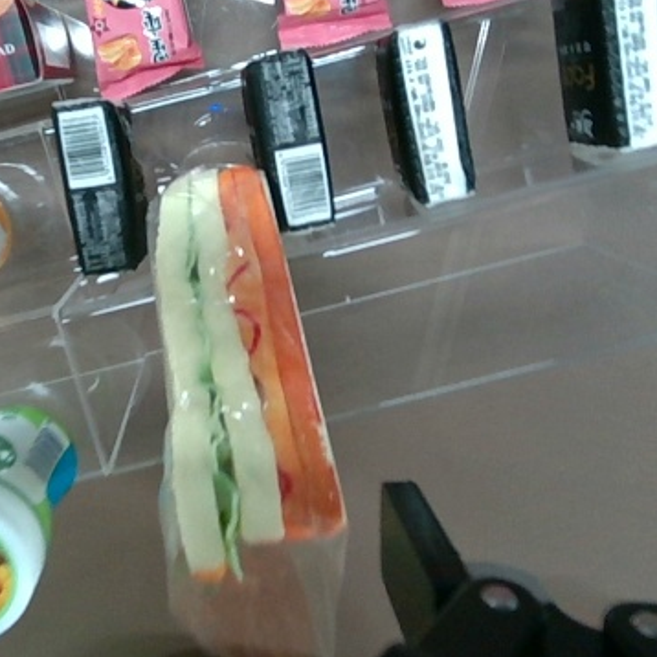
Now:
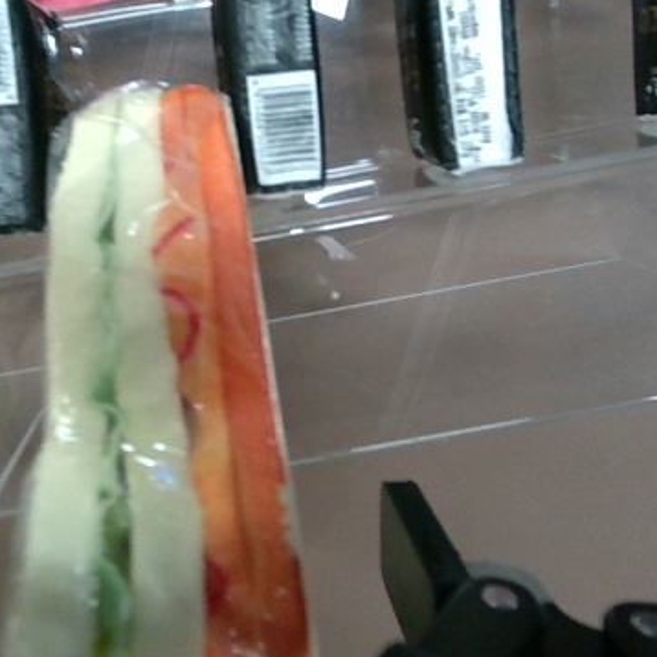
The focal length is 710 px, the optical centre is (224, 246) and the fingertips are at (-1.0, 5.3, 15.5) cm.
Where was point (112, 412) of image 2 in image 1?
[213, 388]
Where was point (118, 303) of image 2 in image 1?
[207, 321]
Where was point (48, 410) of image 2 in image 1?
[170, 389]
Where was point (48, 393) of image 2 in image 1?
[166, 379]
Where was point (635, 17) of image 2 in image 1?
[560, 71]
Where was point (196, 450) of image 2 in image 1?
[266, 407]
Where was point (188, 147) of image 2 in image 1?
[240, 212]
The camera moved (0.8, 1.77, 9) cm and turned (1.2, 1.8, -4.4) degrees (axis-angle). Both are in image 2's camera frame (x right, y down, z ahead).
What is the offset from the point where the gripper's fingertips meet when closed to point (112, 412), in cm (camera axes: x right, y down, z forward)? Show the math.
Match in image 1: (213, 388)
Lens distortion: small
Corrected for the turn = (213, 388) rotated by (-1.2, -1.8, 4.4) degrees = (179, 402)
Parallax in x = 179 − 112 = 67 px
Pixels from centre = 179 − 224 = -45 px
Depth = (focal length × move right − pixels from centre × move ahead) ÷ parallax = (710 × 0.8 − (-45) × 9) ÷ 67 = (568 − (-405)) ÷ 67 = 973 ÷ 67 = 14.5 cm
Right of the camera = (x − centre x) × depth ÷ focal length = (112 − 224) × 14.5 ÷ 710 = -2.3 cm
Down from the camera = (y − centre y) × depth ÷ focal length = (412 − 246) × 14.5 ÷ 710 = 3.4 cm
Offset = (right, down, depth) − fingertips = (-2.3, 3.4, 14.5) − (-1.0, 5.3, 15.5) = (-1.3, -1.9, -1.0) cm
If I closed now, would that point be between the fingertips? no
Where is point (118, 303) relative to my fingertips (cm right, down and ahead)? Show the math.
Match in image 1: (207, 321)
Lens distortion: small
Corrected for the turn = (207, 321) rotated by (-1.2, -1.8, 4.4) degrees = (178, 334)
Parallax in x = 178 − 118 = 60 px
Pixels from centre = 178 − 224 = -46 px
Depth = (focal length × move right − pixels from centre × move ahead) ÷ parallax = (710 × 0.8 − (-46) × 9) ÷ 60 = (568 − (-414)) ÷ 60 = 982 ÷ 60 = 16.4 cm
Right of the camera = (x − centre x) × depth ÷ focal length = (118 − 224) × 16.4 ÷ 710 = -2.4 cm
Down from the camera = (y − centre y) × depth ÷ focal length = (303 − 246) × 16.4 ÷ 710 = 1.3 cm
Offset = (right, down, depth) − fingertips = (-2.4, 1.3, 16.4) − (-1.0, 5.3, 15.5) = (-1.4, -4.0, 0.9) cm
If I closed now, would that point be between the fingertips? no
